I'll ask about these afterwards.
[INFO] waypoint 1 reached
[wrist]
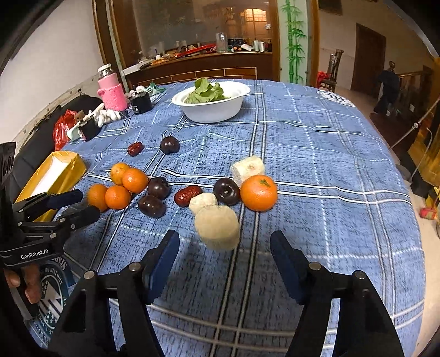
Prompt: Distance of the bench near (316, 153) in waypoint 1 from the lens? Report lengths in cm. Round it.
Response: 21

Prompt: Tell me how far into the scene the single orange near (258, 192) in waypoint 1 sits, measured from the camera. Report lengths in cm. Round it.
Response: 15

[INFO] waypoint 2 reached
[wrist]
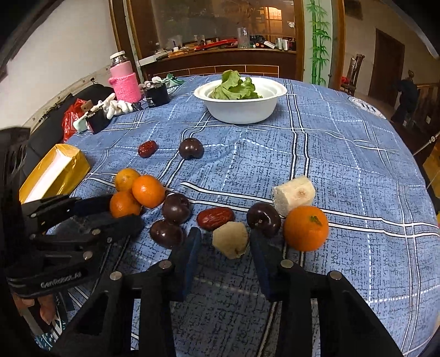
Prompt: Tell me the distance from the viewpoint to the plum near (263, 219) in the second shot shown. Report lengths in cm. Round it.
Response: 13

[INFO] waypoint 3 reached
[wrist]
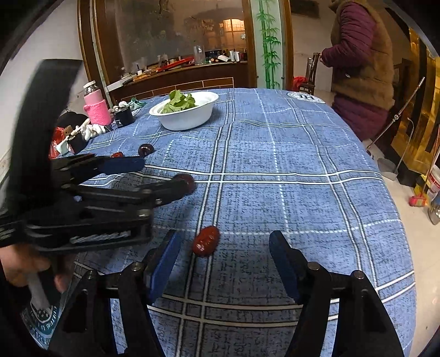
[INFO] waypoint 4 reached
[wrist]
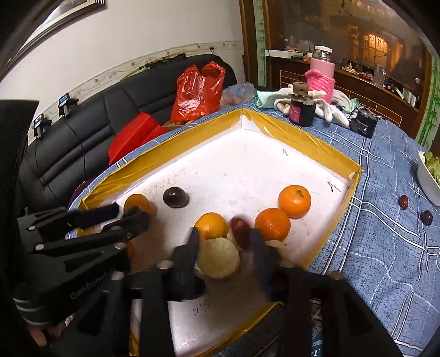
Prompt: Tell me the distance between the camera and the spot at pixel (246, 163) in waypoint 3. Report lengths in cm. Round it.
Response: 23

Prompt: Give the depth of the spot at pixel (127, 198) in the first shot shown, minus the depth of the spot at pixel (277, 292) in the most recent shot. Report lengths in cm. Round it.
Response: 11

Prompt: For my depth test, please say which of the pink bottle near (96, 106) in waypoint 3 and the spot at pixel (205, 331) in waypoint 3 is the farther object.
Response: pink bottle near (96, 106) in waypoint 3

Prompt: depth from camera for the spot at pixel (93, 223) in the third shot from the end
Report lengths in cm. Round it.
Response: 10

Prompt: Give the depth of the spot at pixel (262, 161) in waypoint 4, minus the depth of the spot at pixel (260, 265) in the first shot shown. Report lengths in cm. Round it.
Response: 11

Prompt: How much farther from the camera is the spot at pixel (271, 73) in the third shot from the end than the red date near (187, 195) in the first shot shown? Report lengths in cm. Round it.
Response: 65

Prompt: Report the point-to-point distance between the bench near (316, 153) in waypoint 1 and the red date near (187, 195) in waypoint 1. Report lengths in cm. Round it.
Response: 18

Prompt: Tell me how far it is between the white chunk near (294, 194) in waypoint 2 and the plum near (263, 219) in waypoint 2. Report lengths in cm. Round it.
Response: 3

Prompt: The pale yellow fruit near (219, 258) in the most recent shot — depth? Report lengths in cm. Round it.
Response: 12

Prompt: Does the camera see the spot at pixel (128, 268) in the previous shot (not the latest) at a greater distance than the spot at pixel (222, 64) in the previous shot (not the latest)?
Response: no

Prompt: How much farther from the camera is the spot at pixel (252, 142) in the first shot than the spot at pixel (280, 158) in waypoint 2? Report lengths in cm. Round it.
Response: 5

